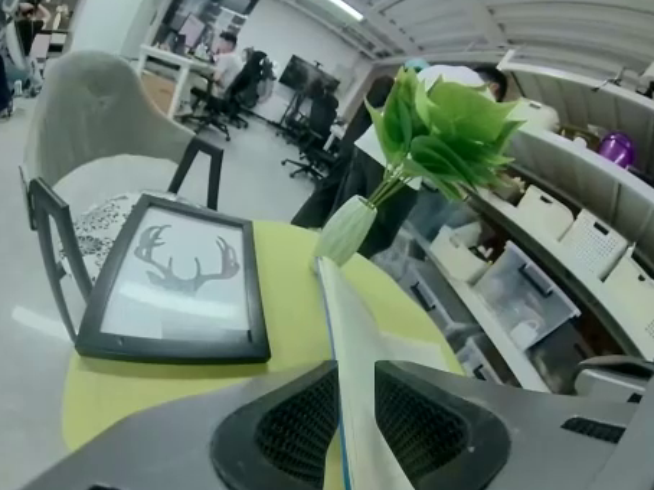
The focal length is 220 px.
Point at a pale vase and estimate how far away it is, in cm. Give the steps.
Position in the image: (350, 224)
Opposite edges: (325, 225), (361, 245)
Span in pixels = √((361 - 325)² + (245 - 225)²) = 41 px
True span ≈ 5.6 cm
Depth = focal length × true span / span in pixels = 220 × 5.6 / 41 = 30.0 cm
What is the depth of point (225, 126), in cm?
240.1
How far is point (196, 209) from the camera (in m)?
0.254
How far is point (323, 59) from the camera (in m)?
3.788
